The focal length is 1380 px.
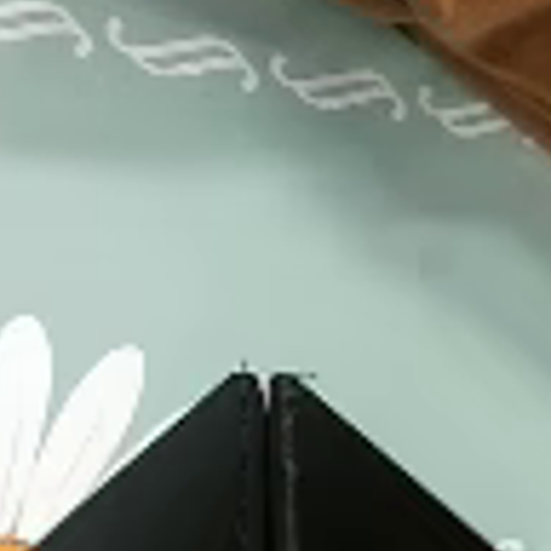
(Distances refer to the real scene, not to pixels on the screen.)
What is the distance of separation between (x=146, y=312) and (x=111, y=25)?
5.5 cm

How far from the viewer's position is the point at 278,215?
0.274m

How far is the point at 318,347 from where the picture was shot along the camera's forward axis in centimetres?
28.3

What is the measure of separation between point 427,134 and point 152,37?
0.065 meters

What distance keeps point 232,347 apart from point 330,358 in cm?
2.3

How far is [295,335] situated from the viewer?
0.280 m

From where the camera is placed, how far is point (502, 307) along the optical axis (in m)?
0.302

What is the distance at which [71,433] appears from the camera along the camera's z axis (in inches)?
10.27

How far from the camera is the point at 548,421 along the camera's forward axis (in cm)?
31.3

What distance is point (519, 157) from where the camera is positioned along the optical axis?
0.299 m

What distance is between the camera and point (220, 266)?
10.63 inches

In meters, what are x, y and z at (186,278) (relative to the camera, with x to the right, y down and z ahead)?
(-0.017, 0.001, 0.267)

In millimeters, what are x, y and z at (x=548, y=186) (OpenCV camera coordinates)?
(60, -20, 303)

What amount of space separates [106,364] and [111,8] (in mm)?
67

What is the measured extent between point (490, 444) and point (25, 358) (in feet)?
0.357

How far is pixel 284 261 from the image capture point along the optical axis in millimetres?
276

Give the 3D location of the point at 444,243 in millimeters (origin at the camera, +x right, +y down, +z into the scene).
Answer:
(36, -7, 293)
